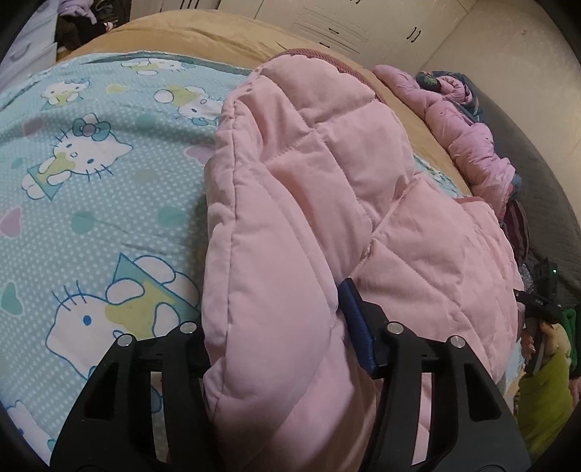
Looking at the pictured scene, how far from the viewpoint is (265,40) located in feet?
2.01

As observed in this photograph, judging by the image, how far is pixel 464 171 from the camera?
816 mm

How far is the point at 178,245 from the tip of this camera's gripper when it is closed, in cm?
8.6

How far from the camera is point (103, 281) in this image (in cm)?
10.8

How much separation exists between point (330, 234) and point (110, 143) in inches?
8.77

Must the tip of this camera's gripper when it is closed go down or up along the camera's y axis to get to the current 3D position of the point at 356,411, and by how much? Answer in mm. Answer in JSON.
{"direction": "down", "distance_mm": 54}

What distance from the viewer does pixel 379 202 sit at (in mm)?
113

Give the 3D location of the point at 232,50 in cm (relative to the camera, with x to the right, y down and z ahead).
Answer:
(-14.3, -45.1, 40.8)

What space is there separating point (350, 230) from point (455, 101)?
160.8cm

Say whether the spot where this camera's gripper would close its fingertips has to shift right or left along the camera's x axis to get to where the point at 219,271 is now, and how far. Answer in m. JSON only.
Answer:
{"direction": "left", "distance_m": 0.022}

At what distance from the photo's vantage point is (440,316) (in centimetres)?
9.2

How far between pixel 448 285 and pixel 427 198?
59 millimetres

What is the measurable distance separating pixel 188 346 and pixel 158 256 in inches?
3.55

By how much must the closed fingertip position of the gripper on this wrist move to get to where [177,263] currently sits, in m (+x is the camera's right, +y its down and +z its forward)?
(-0.079, -0.013, 0.010)

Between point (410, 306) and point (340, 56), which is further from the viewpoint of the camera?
point (340, 56)

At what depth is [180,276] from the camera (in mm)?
137

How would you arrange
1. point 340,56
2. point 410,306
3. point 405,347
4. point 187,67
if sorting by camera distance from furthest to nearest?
point 340,56
point 187,67
point 410,306
point 405,347

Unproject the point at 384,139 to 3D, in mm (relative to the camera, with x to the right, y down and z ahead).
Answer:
(59, -58, 123)

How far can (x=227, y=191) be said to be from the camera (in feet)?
0.26

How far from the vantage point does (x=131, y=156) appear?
16.2 cm

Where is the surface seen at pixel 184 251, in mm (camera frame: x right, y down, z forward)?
(-76, 14, 148)

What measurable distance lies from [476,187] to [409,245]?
3.446 ft

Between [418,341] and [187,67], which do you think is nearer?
[418,341]

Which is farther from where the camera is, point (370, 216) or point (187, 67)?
point (187, 67)

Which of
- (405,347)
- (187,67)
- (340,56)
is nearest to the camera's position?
(405,347)

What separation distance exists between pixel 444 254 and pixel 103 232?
230 millimetres

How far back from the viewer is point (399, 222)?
115 millimetres
